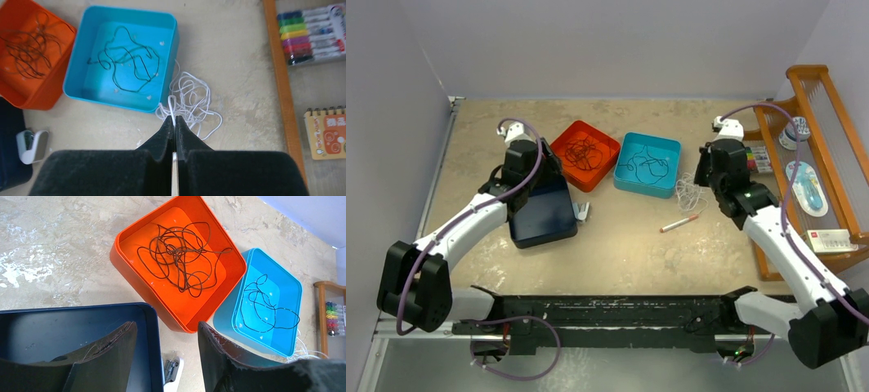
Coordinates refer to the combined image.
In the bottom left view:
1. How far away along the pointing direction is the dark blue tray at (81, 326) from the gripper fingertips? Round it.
5 cm
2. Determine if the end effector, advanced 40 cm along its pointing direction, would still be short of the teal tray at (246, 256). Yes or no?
no
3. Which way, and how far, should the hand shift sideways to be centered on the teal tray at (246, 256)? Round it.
15 cm to the right
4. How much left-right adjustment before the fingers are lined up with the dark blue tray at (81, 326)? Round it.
13 cm to the left
